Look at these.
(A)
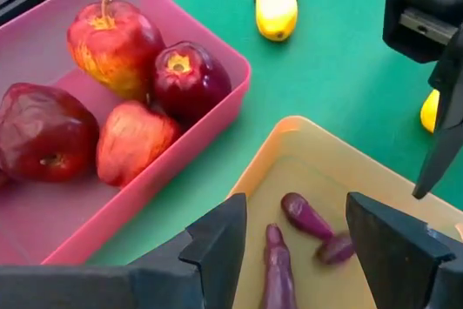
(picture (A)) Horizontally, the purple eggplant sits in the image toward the right.
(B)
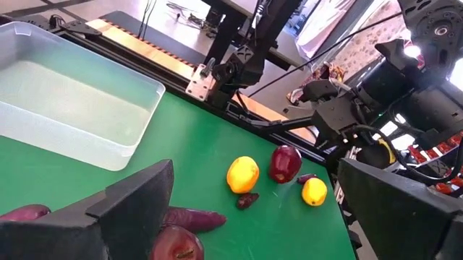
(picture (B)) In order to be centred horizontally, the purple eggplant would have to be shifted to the right.
